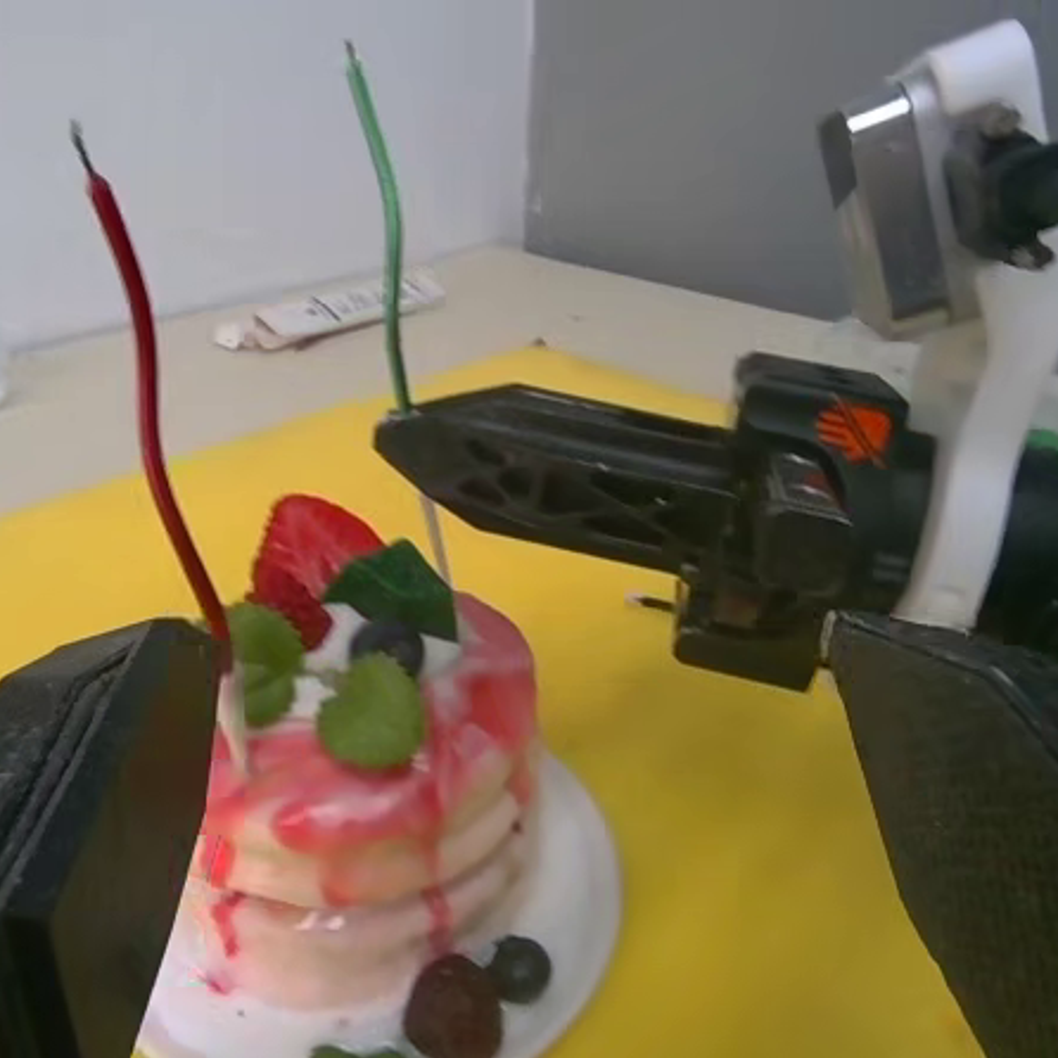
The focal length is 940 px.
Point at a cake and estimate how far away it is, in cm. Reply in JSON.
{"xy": [364, 843], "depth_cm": 16.8}
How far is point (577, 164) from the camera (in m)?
0.866
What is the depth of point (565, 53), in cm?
83.0
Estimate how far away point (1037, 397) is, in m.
0.151
